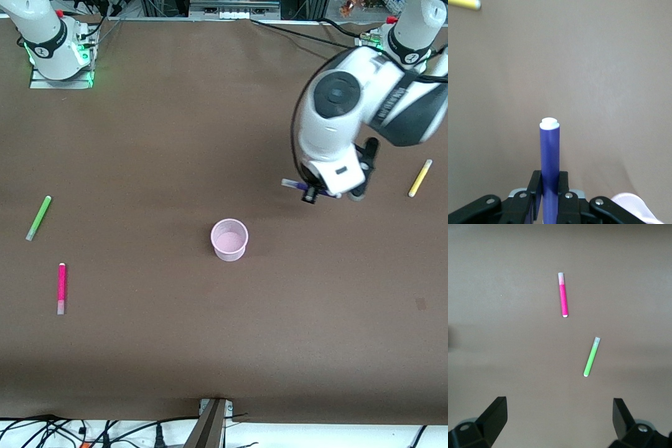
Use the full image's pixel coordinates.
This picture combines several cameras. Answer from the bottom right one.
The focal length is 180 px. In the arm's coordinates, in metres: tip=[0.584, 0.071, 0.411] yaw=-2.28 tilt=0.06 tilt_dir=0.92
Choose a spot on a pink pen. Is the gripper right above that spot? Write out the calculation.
Pink pen: at (563, 294)
Spot straight below the gripper: (576, 340)
Gap right in the image ≈ -0.038 m
Gap up in the image ≈ 0.140 m
Image right, in the arm's axes = (cos(yaw), sin(yaw)) = (cos(-2.28), sin(-2.28)) = (-0.651, -0.759)
Image up, in the arm's axes = (-sin(yaw), cos(yaw)) = (0.759, -0.651)
Move = gap right × image right + gap up × image up = -0.038 × (-0.651, -0.759) + 0.140 × (0.759, -0.651) = (0.131, -0.062) m
Goal = tip + move = (0.584, 0.071) + (0.131, -0.062) = (0.715, 0.009) m
Distance to move = √(0.131² + (-0.062)²) = 0.145 m
Lined up (within 0.02 m)? 0.145 ≥ 0.02, so no
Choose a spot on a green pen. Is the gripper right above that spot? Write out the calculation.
Green pen: at (591, 356)
Spot straight below the gripper: (576, 340)
Gap right in the image ≈ 0.048 m
Gap up in the image ≈ -0.053 m
Image right, in the arm's axes = (cos(yaw), sin(yaw)) = (cos(-2.28), sin(-2.28)) = (-0.651, -0.759)
Image up, in the arm's axes = (-sin(yaw), cos(yaw)) = (0.759, -0.651)
Move = gap right × image right + gap up × image up = 0.048 × (-0.651, -0.759) + (-0.053) × (0.759, -0.651) = (-0.071, -0.002) m
Goal = tip + move = (0.584, 0.071) + (-0.071, -0.002) = (0.513, 0.069) m
Distance to move = √((-0.071)² + (-0.002)²) = 0.071 m
Lined up (within 0.02 m)? 0.071 ≥ 0.02, so no
